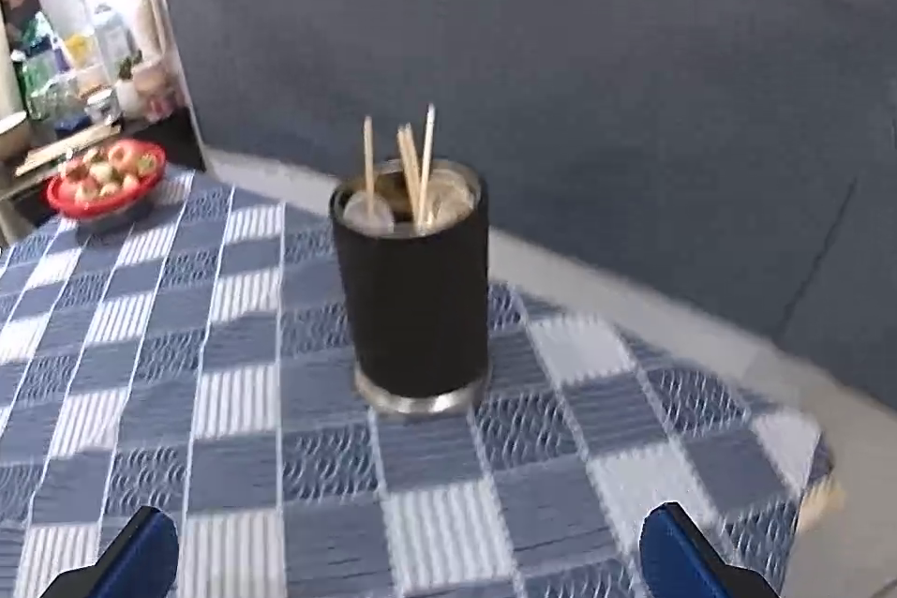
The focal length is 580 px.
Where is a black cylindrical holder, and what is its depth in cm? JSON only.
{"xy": [415, 291], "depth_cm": 36.5}
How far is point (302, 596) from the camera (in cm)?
34.2
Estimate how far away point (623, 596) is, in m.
0.320
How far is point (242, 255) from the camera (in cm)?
64.0
